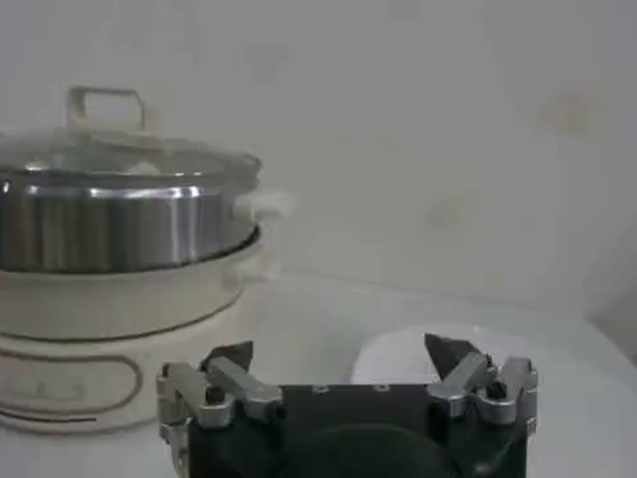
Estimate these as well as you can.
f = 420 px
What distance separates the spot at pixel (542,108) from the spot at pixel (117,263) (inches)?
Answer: 24.3 in.
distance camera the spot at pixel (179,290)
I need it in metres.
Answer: 0.346 m.
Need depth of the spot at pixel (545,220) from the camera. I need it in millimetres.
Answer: 668 mm.
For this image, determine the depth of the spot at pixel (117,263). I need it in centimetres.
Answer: 31.1 cm.
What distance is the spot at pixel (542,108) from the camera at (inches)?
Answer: 24.7 in.
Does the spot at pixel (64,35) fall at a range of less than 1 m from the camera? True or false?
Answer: True.
